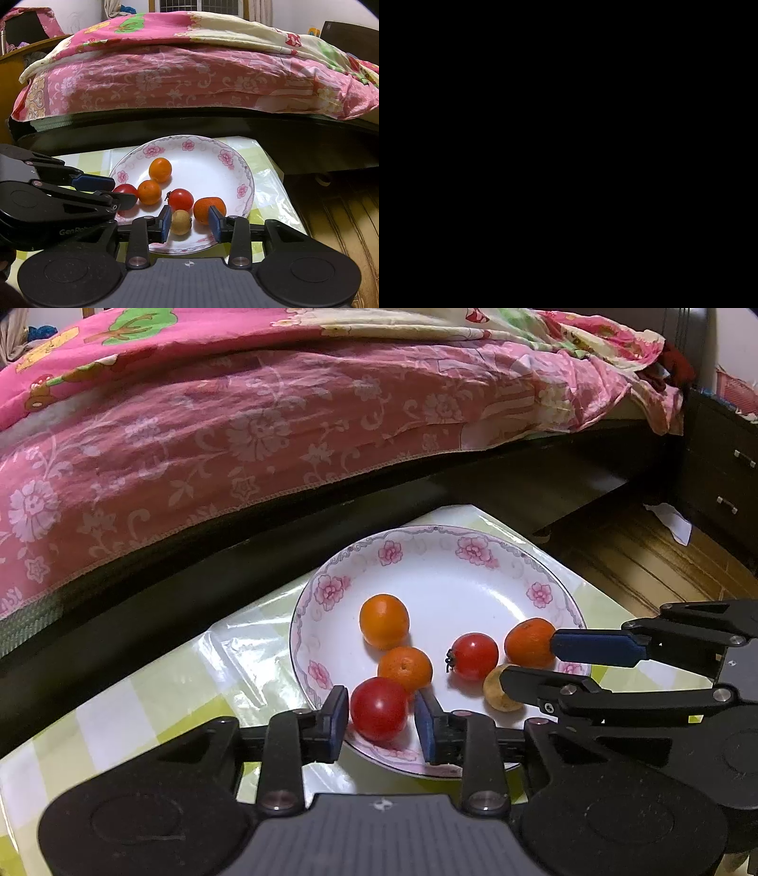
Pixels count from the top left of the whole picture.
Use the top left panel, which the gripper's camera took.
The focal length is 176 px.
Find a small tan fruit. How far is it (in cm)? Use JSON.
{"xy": [180, 222], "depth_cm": 17.1}
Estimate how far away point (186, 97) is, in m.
0.284
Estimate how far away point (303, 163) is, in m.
0.367
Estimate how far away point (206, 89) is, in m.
0.274
